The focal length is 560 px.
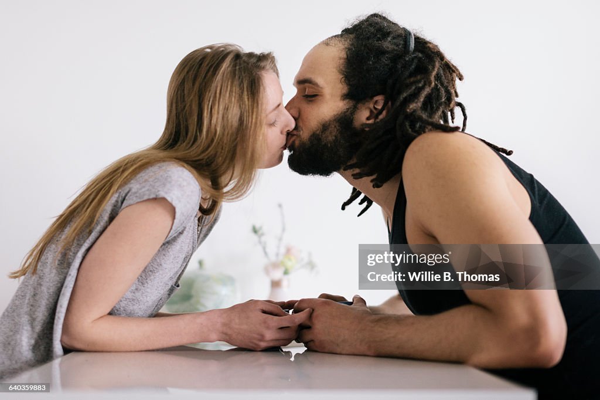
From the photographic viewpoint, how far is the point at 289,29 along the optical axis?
2930 mm

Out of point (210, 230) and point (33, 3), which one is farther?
point (33, 3)

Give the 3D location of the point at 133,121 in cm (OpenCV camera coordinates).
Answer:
(-81, -39, 272)

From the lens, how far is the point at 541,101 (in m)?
2.94

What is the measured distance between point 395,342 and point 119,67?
7.26 ft

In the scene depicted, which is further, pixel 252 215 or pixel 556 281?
pixel 252 215

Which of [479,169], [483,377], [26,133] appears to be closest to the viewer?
[483,377]

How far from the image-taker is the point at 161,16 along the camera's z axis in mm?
2775

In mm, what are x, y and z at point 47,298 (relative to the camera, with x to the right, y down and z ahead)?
(-465, 181, 1021)

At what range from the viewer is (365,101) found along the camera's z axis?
146 cm

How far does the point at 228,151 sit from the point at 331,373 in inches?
22.5

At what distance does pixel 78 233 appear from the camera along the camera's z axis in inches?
41.3

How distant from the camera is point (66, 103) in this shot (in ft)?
8.57

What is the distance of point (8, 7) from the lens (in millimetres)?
2551

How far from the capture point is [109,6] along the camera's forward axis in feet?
8.87

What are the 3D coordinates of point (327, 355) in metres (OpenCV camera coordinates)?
(0.05, 0.29, 1.03)

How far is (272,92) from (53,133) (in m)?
1.67

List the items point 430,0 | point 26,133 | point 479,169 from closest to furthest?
1. point 479,169
2. point 26,133
3. point 430,0

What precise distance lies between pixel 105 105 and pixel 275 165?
151 cm

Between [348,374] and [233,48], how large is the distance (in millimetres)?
811

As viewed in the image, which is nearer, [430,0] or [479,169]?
[479,169]

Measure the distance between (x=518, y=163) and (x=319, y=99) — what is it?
71.2 inches

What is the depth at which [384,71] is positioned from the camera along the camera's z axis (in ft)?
4.68
